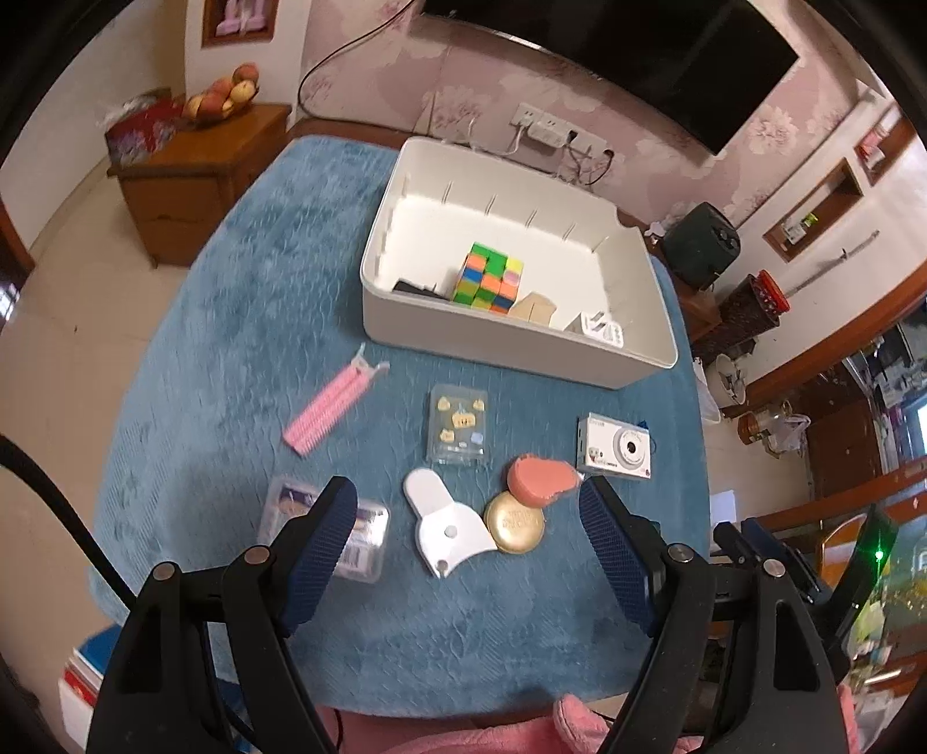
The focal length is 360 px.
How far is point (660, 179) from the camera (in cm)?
104.0
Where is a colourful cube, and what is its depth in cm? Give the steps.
Position in the image: (491, 278)
Edges: (461, 270), (517, 291)
Size in the image = √((517 − 461)² + (291 − 270)²) = 60 px
Physical size ≈ 5.5 cm
Depth = focal length × physical size ÷ size in the image = 360 × 5.5 ÷ 60 = 33.0 cm
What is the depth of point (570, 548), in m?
0.295
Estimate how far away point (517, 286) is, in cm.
32.2
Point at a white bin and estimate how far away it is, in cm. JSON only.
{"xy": [449, 197], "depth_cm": 40.8}
